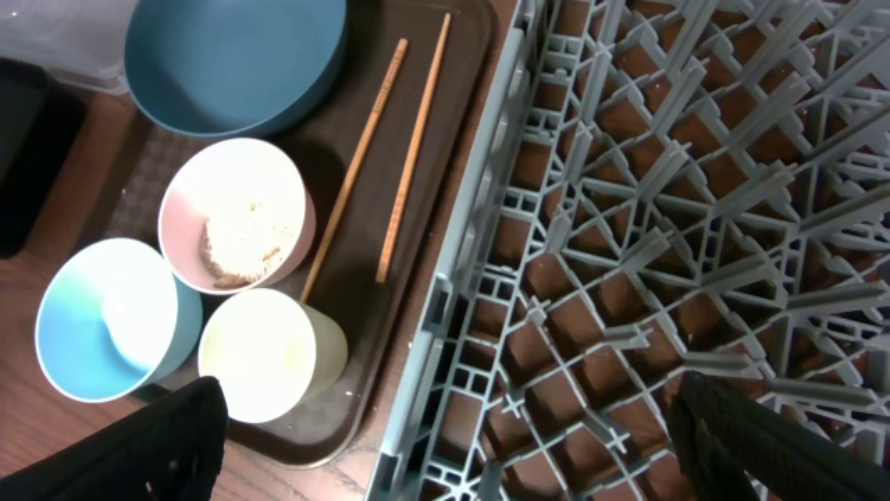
Prompt: how much do i slide the jaws over and up or down so they're lined up on the dark brown serving tray at (459,84)
(Unit: cm) A rough figure will do. Answer in a sentence.
Response: Move the gripper 1 cm right and 4 cm up.

Prompt: How far apart sideways are the gripper tips and the light blue bowl at (104,320), and in what direction (cm)? A rough figure will do. Answer in a sentence.
Response: That's 28 cm left.

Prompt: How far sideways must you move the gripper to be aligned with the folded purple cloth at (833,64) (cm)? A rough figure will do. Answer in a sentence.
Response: I can't see the folded purple cloth here.

Prompt: Point to the grey dishwasher rack.
Response: (668,209)

Prompt: Where in the image do you see the cream bowl, and how far from the camera (in cm)?
Response: (238,209), 37 cm

